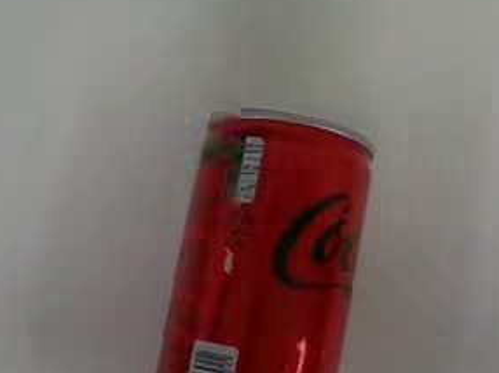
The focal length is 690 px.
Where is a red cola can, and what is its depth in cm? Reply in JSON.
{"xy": [257, 304], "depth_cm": 18.0}
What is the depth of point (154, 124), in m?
0.243
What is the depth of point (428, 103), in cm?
23.6
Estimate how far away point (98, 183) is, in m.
0.242
